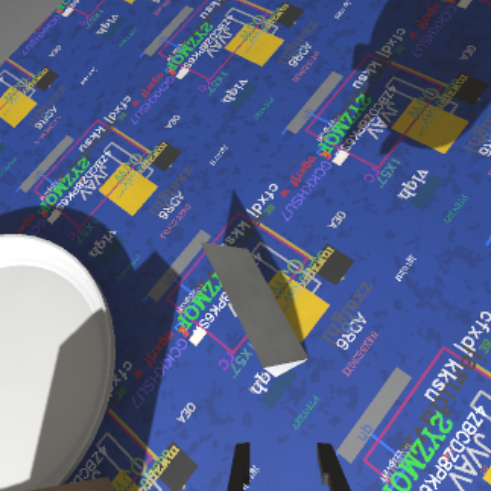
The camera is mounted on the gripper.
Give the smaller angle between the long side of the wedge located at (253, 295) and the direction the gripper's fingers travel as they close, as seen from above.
63 deg.

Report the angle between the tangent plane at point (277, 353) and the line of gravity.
29 deg.

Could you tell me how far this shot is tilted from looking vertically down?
26 deg.

